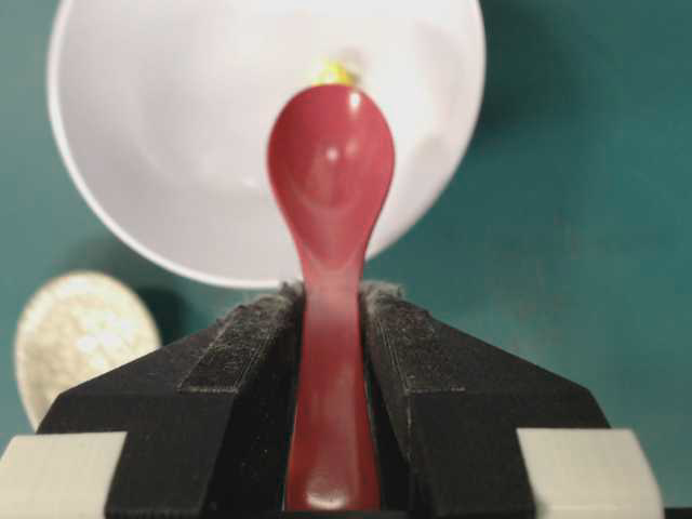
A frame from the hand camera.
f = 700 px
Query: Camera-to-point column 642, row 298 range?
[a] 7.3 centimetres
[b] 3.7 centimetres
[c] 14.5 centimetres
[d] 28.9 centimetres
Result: d
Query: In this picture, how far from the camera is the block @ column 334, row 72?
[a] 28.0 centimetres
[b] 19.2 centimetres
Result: a
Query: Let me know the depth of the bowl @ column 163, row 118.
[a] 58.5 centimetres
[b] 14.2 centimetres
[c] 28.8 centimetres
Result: c
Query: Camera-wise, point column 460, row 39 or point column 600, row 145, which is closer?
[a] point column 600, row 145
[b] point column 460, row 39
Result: b
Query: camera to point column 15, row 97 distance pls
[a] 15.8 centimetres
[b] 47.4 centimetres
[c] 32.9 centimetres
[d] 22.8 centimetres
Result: c
